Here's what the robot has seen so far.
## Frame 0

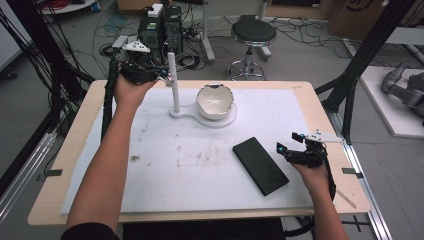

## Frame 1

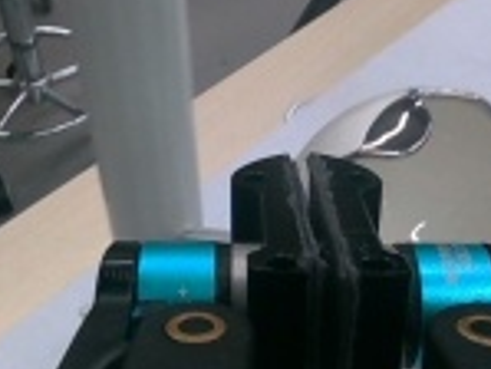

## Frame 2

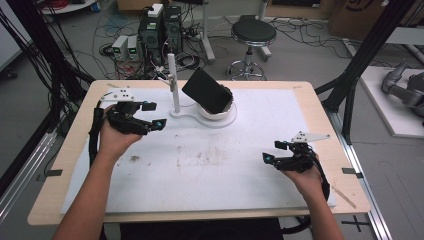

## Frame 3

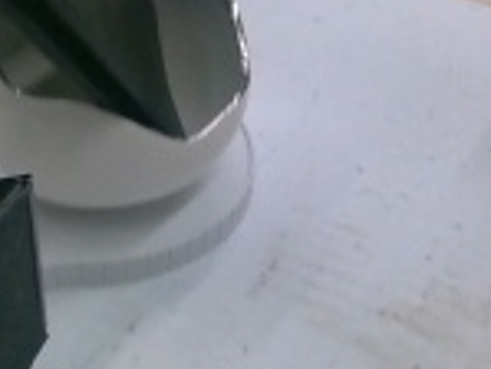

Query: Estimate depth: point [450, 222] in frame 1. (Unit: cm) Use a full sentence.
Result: Looking through the camera, point [450, 222] in frame 1 is about 34.3 cm away.
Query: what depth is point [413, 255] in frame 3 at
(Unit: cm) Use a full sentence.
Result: The depth at point [413, 255] in frame 3 is 35.7 cm.
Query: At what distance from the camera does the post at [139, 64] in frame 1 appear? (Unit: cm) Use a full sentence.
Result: The post at [139, 64] in frame 1 is at a depth of 12.4 cm.
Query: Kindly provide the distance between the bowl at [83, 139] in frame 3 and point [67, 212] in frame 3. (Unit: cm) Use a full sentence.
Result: The segment joining the bowl at [83, 139] in frame 3 and point [67, 212] in frame 3 has a length of 6.4 cm.
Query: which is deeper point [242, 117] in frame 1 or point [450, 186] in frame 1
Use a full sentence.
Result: In terms of distance to the camera, between point [242, 117] in frame 1 and point [450, 186] in frame 1 the larger belongs to point [242, 117] in frame 1.
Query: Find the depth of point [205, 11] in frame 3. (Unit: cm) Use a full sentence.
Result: The distance between the lens and point [205, 11] in frame 3 is 34.7 cm.
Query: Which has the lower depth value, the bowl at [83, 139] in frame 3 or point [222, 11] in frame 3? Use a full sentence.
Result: Out of the bowl at [83, 139] in frame 3 and point [222, 11] in frame 3, closest to the camera is the bowl at [83, 139] in frame 3.
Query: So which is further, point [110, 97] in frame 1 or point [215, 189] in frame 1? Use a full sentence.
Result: Between point [215, 189] in frame 1 and point [110, 97] in frame 1, the one that lies farther from the camera is point [215, 189] in frame 1.
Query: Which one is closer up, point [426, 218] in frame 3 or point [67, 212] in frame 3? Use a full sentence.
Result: In the depth comparison of point [426, 218] in frame 3 and point [67, 212] in frame 3, the closer one is point [67, 212] in frame 3.
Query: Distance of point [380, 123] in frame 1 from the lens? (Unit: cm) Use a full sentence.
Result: The estimated depth of point [380, 123] in frame 1 from the camera is 28.7 cm.
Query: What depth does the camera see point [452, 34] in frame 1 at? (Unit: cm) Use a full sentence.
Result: Point [452, 34] in frame 1 sits 54.3 cm from the camera.
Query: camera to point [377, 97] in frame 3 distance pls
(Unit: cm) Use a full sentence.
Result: The photo places point [377, 97] in frame 3 at a depth of 46.4 cm.
